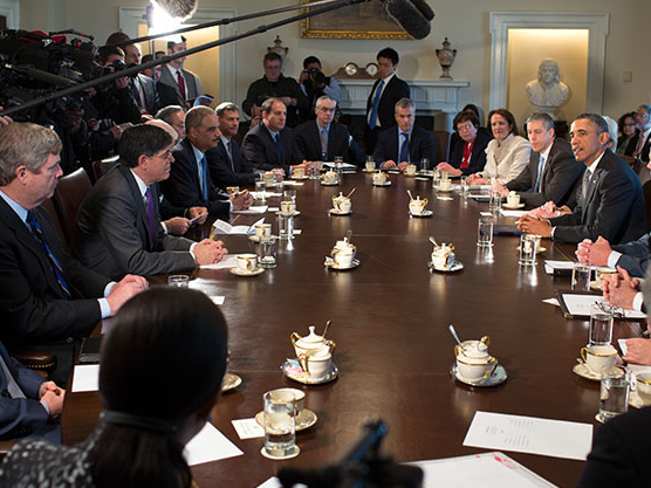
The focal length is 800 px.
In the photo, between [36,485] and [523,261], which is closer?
[36,485]

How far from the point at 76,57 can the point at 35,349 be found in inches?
86.4

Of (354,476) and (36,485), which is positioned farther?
(36,485)

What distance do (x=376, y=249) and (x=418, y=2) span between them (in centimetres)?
112

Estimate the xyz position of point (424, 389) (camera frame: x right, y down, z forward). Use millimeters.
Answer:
(245, 359, 1979)

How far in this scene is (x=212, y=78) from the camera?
38.5 ft

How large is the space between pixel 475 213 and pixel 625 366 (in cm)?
274

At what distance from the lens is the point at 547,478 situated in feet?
5.14

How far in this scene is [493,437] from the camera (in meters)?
1.73

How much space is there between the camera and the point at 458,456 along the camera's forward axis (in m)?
1.64

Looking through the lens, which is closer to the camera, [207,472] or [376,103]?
[207,472]

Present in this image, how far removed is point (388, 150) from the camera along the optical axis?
7819mm

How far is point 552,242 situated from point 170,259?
1.87m

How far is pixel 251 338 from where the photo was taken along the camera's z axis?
2.35m

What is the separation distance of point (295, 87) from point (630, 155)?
401cm

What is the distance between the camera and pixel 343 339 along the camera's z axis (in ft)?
7.74

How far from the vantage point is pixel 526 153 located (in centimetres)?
653

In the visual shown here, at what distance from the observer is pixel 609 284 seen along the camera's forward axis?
2.55 m

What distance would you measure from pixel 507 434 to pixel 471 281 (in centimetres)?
134

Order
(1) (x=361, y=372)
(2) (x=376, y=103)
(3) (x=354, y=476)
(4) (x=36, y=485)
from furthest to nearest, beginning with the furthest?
(2) (x=376, y=103), (1) (x=361, y=372), (4) (x=36, y=485), (3) (x=354, y=476)

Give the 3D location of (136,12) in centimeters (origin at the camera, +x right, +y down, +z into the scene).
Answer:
(-252, -310, 1069)

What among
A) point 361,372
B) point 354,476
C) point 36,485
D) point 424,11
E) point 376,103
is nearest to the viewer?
point 354,476

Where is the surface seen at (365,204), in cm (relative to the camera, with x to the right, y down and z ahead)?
(26, -25, 509)
